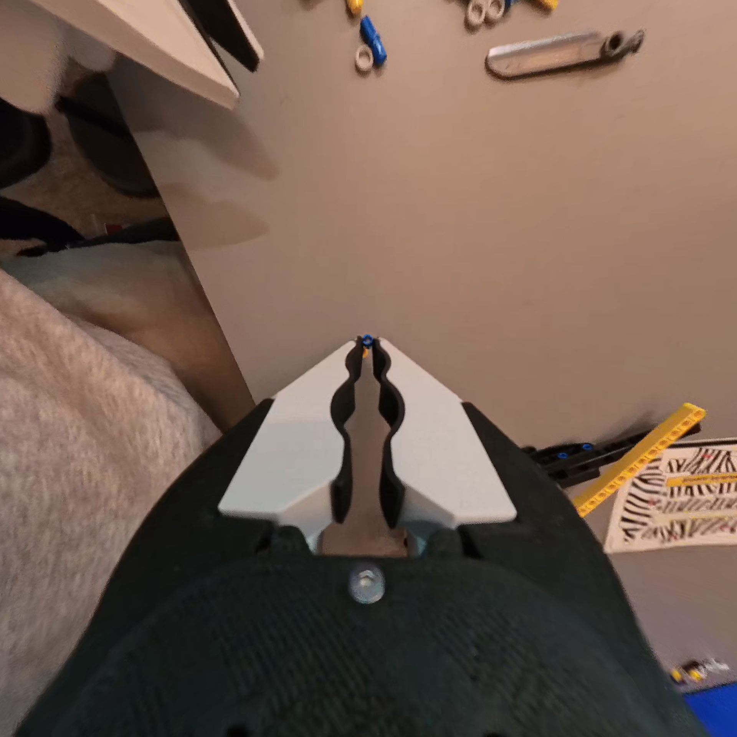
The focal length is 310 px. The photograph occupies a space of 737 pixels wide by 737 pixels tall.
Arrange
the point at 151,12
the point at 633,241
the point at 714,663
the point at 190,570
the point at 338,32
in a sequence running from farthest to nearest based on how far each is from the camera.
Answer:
the point at 714,663, the point at 633,241, the point at 338,32, the point at 151,12, the point at 190,570

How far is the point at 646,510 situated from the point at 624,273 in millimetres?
190

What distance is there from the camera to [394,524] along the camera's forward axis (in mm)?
79

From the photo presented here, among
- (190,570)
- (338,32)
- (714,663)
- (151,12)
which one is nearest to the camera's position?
(190,570)

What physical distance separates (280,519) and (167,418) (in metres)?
0.156

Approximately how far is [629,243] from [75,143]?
41.19 inches

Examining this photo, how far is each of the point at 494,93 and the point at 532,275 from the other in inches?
3.43

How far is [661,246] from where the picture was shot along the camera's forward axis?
16.9 centimetres

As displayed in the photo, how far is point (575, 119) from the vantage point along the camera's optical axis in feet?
0.480

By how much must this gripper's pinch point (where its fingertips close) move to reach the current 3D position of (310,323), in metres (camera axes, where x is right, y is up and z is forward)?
(-0.033, 0.011, 0.026)

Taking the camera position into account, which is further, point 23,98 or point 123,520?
point 123,520

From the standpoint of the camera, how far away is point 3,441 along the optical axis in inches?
5.67

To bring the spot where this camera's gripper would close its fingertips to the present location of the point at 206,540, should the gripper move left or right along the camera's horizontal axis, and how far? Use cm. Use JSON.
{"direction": "left", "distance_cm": 3.1}

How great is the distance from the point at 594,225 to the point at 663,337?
0.283 feet

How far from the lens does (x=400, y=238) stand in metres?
0.163

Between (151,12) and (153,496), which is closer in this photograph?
(151,12)

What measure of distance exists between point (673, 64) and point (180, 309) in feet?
1.007

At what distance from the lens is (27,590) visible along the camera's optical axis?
13.6cm

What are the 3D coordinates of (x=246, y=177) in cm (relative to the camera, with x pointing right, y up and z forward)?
(-5.9, 9.3, 15.1)

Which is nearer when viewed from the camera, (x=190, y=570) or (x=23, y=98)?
(x=190, y=570)

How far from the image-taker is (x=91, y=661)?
0.045m

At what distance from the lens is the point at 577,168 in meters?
0.154

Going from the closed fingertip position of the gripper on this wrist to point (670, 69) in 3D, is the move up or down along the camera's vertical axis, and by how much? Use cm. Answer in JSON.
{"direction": "up", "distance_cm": 12.1}

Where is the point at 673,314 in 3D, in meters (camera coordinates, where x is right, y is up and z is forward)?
(0.182, 0.032, 0.184)

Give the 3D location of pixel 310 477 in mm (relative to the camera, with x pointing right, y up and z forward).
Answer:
(-13, -25, 71)

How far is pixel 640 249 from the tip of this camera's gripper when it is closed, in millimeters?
158

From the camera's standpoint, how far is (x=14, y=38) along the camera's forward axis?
85mm
